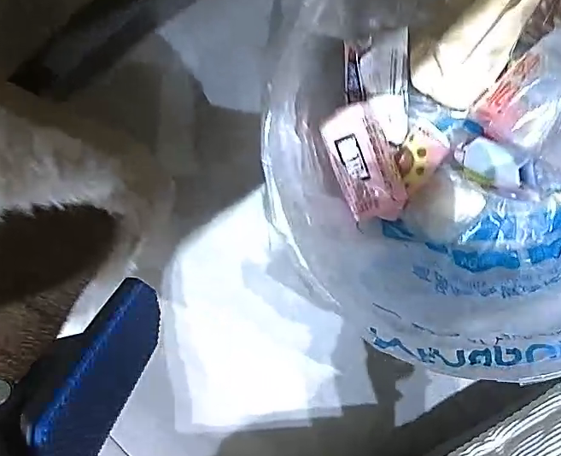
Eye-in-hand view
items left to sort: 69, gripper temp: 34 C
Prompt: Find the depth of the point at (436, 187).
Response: roughly 320 mm

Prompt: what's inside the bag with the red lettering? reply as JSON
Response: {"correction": "the large lettering on the bag is blue, not red", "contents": "assorted wrappers and packets"}

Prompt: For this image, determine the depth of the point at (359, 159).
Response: roughly 295 mm

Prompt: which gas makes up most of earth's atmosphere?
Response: Nitrogen makes up most of it, at about 78 percent.

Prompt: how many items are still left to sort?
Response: There are 69 items left to sort.

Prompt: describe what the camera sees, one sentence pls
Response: A clear plastic bag with blue lettering holds assorted wrappers and packets on a pale, sunlit surface, with a blue and black object and something fluffy at the left.

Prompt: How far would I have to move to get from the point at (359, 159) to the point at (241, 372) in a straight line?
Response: roughly 233 mm

